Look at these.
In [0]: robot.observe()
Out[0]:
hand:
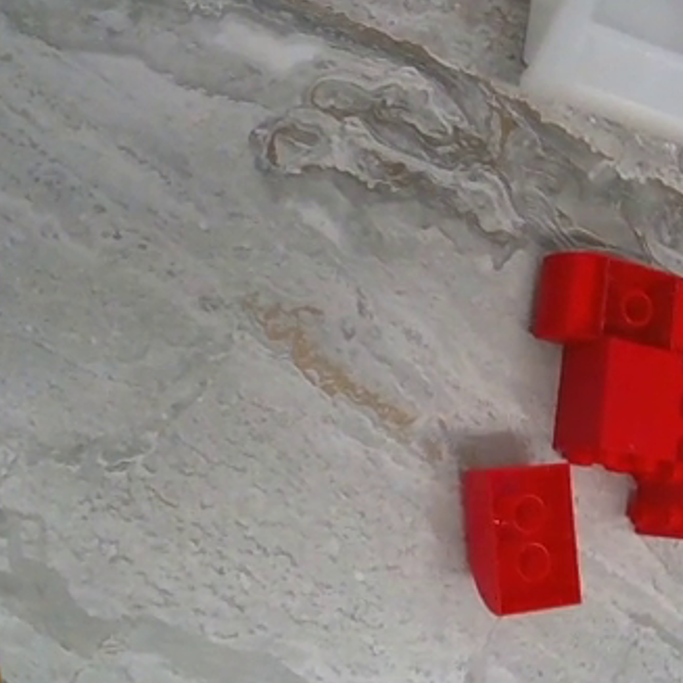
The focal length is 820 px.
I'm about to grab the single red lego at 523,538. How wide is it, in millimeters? 37 mm.
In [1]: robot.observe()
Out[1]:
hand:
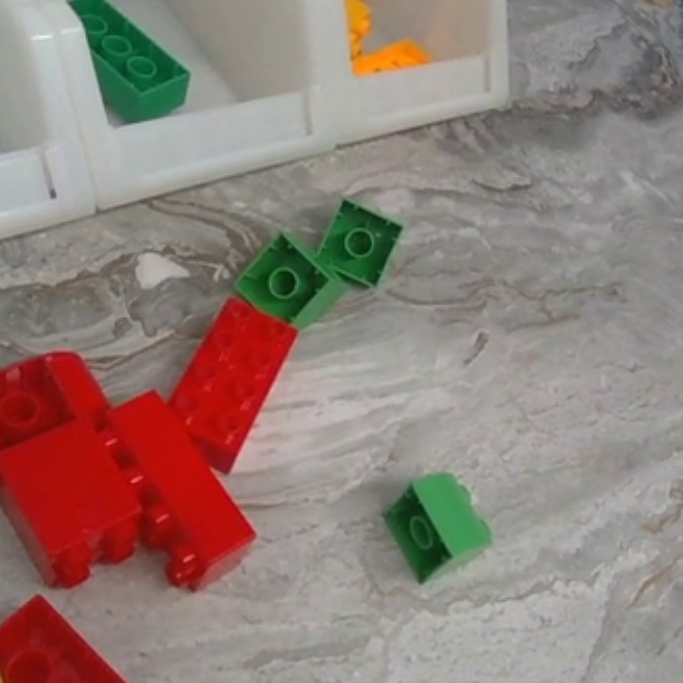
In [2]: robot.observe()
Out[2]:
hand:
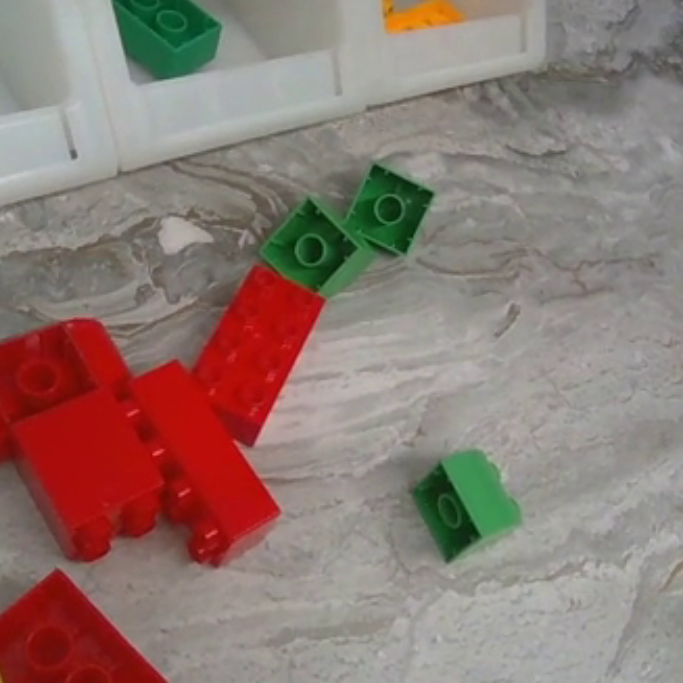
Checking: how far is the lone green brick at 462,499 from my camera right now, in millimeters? 289 mm.
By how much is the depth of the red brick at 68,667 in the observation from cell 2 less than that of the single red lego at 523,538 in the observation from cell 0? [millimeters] 44 mm.
